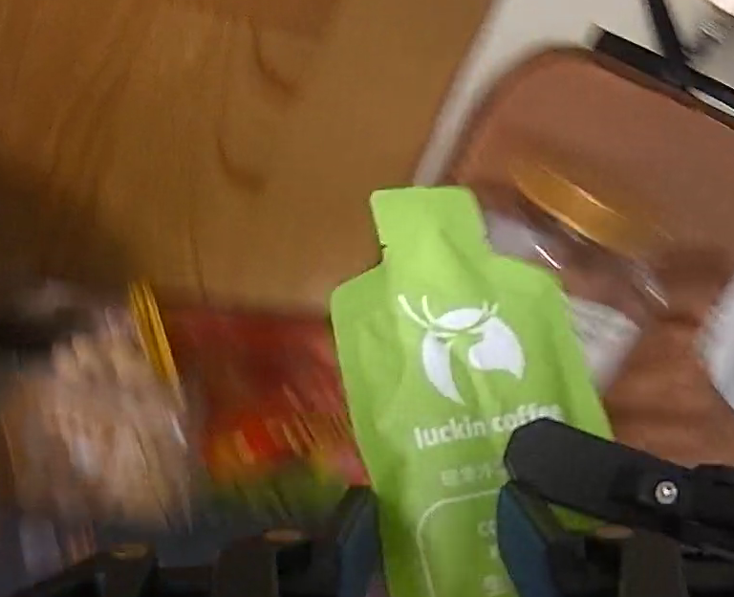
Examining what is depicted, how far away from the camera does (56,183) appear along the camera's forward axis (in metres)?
0.317

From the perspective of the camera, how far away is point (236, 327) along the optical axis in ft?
1.121

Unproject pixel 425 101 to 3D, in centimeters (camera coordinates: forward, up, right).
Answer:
(37.6, 10.7, 3.0)

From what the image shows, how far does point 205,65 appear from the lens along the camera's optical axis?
1.035ft

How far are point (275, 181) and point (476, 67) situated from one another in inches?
4.92

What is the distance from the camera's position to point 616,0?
1.242 ft

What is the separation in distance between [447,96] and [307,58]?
3.39 inches

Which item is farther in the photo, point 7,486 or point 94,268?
point 94,268

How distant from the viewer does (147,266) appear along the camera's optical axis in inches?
14.49

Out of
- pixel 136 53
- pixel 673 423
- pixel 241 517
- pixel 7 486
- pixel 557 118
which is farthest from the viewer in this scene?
pixel 673 423

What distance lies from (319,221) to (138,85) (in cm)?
13.2

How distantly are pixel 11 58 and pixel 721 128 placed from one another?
1.464 feet

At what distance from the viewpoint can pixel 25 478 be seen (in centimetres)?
18.8

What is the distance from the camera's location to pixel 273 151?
1.178ft

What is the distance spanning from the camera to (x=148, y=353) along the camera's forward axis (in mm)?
286

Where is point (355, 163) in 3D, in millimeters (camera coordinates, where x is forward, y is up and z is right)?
(383, 73, -7)

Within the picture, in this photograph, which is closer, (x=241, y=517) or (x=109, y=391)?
(x=241, y=517)
